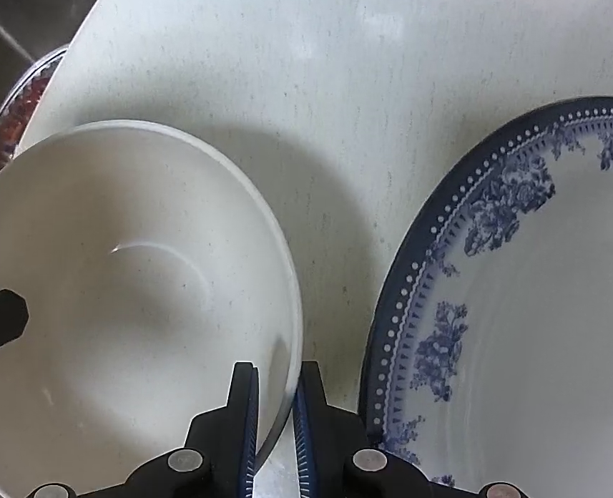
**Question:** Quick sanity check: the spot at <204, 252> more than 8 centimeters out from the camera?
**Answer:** Yes.

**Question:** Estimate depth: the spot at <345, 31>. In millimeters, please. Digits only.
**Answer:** 195

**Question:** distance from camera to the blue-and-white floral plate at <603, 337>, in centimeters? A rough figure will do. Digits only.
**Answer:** 13

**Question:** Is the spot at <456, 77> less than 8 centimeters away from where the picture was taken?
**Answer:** No.

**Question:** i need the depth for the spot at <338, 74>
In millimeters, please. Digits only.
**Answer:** 188

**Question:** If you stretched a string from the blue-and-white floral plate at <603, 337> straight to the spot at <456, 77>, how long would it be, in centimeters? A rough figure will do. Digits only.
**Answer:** 12

